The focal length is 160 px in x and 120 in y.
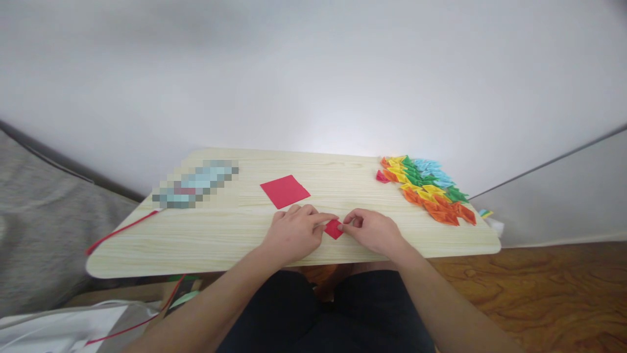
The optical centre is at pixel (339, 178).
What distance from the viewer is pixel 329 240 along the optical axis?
1.034ft

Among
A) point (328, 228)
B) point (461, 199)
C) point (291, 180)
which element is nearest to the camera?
point (328, 228)

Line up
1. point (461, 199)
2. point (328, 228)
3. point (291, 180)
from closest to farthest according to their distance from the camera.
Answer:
1. point (328, 228)
2. point (291, 180)
3. point (461, 199)

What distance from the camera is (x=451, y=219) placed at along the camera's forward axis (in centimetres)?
39.3

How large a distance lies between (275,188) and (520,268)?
1.75 m

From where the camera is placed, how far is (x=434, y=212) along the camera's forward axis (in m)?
0.40

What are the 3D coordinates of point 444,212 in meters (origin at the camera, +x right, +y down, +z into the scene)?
(0.272, 0.118, 0.402)

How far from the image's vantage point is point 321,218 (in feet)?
0.99

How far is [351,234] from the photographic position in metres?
0.29

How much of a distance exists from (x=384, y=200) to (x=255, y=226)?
31.5cm

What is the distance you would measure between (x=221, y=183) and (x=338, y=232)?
31.5cm

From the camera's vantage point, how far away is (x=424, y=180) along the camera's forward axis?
0.48m

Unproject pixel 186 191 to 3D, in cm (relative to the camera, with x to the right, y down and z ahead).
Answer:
(-33.3, 3.9, 33.7)

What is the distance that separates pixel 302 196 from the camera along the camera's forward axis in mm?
381

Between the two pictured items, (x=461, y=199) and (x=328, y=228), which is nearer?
(x=328, y=228)

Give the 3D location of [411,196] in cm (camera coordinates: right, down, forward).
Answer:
(19.9, 7.1, 42.8)

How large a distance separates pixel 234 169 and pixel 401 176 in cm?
46.4

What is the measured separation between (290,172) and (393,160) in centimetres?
33.8

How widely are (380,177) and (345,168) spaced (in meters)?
0.11

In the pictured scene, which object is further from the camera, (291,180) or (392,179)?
(392,179)

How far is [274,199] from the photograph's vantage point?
358 millimetres

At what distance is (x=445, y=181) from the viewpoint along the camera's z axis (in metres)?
0.50
